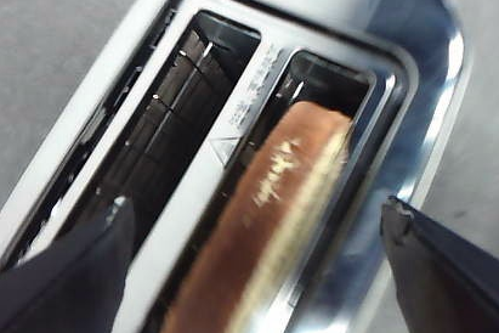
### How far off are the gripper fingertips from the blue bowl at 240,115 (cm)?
not visible

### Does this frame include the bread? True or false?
true

